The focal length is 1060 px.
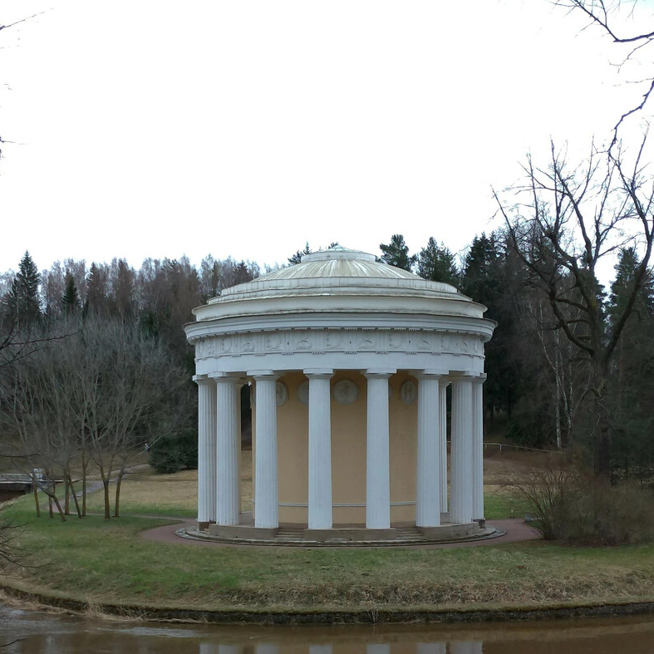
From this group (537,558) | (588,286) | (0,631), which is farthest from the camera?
(588,286)

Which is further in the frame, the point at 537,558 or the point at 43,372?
the point at 43,372

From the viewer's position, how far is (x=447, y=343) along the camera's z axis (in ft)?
102

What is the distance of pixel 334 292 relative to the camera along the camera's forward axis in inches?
1201

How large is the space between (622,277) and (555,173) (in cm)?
3497

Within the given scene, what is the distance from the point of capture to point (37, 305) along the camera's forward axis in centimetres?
6827

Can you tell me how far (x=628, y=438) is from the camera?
3741 cm

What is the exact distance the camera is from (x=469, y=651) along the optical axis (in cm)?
2076

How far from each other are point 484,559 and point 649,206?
1224 centimetres

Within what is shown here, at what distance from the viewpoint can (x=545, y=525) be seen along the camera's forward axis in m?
30.7

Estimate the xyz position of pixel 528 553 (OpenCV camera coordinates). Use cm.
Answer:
(541, 605, 2813)

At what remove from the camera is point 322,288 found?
30.6 metres

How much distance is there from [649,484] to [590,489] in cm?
968

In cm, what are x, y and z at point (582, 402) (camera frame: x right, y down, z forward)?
(1094, 323, 4521)

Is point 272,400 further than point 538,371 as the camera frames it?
No

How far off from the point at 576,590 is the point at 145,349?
32297 mm

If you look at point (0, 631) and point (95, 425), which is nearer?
point (0, 631)

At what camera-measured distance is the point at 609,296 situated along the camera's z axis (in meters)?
76.2

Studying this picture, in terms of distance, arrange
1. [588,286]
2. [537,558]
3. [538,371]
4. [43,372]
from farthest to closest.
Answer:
[538,371], [43,372], [588,286], [537,558]

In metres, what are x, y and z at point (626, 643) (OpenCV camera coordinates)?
(6.16, 6.49, 21.41)

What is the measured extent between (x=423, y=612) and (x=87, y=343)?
2460cm

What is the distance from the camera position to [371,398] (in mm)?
30086

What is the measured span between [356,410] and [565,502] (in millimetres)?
6644
